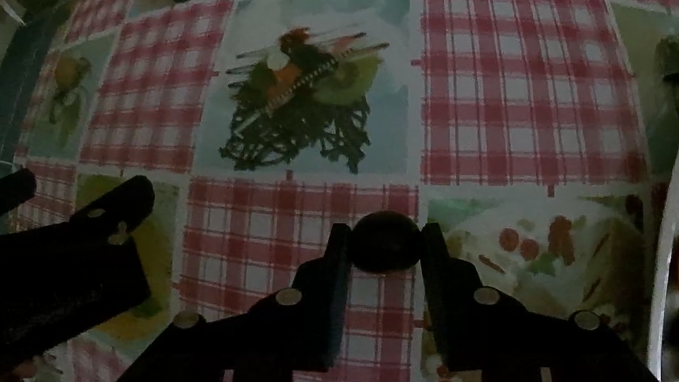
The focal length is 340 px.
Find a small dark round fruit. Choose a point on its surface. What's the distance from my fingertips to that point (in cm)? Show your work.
Where the fingertips would meet: at (384, 239), depth ~ 12.9 cm
Small dark round fruit: at (384, 241), depth ~ 11.3 cm
Forward = object depth - fingertip depth = 11.3 - 12.9 = -1.6 cm
Right of the fingertips ~ 0.0 cm
Down from the fingertips ~ -0.4 cm
Total distance = sqrt(forward**2 + right**2 + down**2) = sqrt((-1.6)**2 + 0.0**2 + (-0.4)**2) = 1.6 cm
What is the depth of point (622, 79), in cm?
15.4
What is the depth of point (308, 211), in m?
0.152
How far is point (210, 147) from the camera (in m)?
0.168
